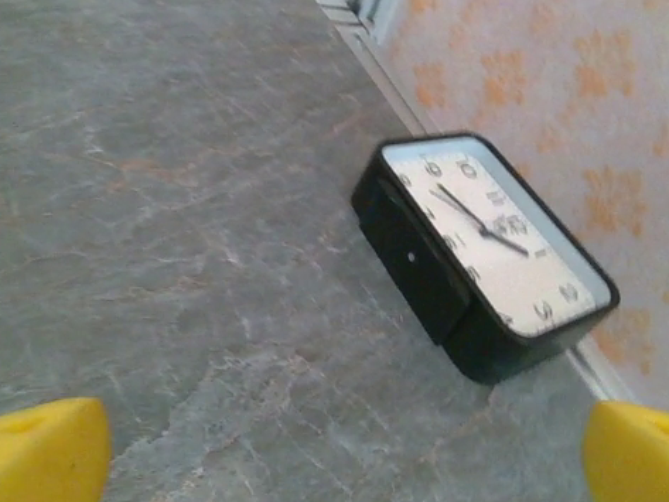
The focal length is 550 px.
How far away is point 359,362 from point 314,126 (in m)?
0.179

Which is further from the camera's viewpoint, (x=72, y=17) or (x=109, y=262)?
(x=72, y=17)

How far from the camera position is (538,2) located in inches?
15.30

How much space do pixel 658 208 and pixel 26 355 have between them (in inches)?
13.72

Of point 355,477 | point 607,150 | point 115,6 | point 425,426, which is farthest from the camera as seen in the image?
point 115,6

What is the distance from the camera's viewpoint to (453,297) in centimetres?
28.0

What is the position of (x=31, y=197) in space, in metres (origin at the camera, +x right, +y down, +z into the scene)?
(-0.151, -0.027, 0.275)

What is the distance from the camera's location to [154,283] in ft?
0.873

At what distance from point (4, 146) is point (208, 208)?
11.0cm

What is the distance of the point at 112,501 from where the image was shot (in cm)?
20.5

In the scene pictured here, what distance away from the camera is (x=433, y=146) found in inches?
13.42

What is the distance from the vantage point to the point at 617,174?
0.354 m

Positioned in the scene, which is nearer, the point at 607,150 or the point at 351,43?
the point at 607,150

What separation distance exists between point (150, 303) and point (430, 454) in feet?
0.478

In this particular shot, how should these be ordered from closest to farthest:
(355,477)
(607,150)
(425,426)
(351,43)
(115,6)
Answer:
(355,477) < (425,426) < (607,150) < (115,6) < (351,43)

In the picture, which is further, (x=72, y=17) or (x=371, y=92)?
(x=371, y=92)

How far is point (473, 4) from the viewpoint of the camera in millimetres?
449

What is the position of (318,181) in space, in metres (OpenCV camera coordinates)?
(-0.010, -0.044, 0.347)

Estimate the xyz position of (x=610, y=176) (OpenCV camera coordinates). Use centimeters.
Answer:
(18.3, -5.0, 35.9)

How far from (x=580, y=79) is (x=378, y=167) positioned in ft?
0.551

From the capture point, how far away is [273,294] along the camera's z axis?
282 millimetres

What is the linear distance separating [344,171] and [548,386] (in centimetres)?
17.7

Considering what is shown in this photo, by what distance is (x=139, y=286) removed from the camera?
0.262 meters
